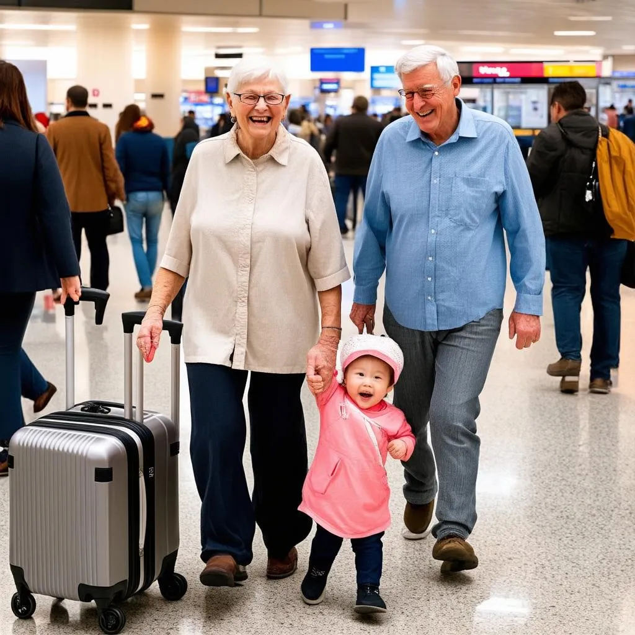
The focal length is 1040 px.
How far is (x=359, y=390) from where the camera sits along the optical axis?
308cm

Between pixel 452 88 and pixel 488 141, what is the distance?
0.20m

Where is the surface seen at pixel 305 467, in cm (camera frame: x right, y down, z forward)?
(-4, 48, 334)

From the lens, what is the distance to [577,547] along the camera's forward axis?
372cm

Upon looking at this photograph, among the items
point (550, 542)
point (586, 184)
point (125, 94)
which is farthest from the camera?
point (125, 94)

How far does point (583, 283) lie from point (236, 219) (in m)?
3.69

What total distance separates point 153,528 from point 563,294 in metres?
3.83

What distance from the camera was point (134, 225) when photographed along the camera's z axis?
9391mm

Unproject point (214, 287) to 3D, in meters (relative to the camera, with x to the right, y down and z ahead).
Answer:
(-0.31, -0.09, 3.12)

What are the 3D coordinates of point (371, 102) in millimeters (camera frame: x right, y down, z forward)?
(2555, -10120, 48781)

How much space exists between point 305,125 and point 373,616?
15.5 meters

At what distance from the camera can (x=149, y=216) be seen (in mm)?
9477

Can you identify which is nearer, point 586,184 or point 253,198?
point 253,198

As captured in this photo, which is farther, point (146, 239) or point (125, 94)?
point (125, 94)

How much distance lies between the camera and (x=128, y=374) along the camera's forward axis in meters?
3.07

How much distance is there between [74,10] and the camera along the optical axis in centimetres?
1812

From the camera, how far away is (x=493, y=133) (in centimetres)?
329

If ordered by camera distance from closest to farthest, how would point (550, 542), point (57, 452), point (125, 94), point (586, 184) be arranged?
point (57, 452) < point (550, 542) < point (586, 184) < point (125, 94)

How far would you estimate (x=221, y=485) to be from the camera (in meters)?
3.13

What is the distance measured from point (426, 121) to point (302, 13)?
1683 cm

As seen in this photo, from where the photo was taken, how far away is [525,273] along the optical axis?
11.0ft

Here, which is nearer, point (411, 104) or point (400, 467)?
point (411, 104)

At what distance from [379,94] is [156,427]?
48.9 metres
